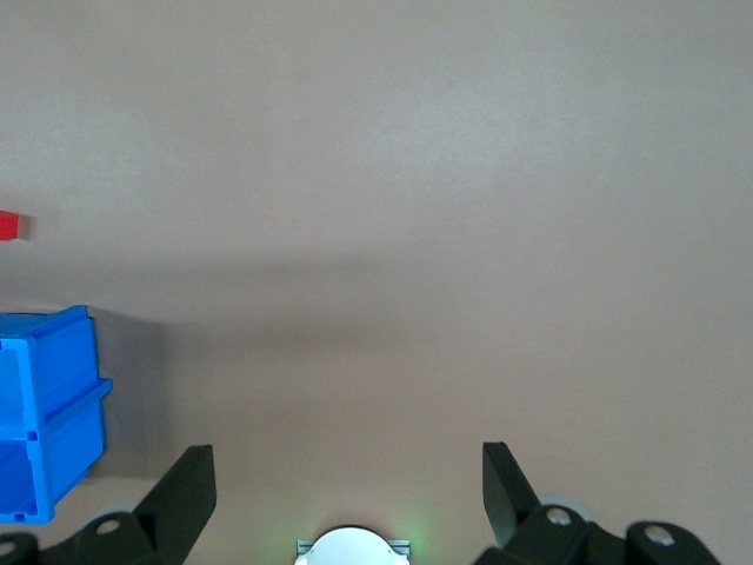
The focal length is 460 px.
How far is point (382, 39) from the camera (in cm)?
58.3
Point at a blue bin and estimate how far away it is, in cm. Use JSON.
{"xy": [53, 389], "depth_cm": 58.6}
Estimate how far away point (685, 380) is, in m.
0.669
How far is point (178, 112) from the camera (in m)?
0.612
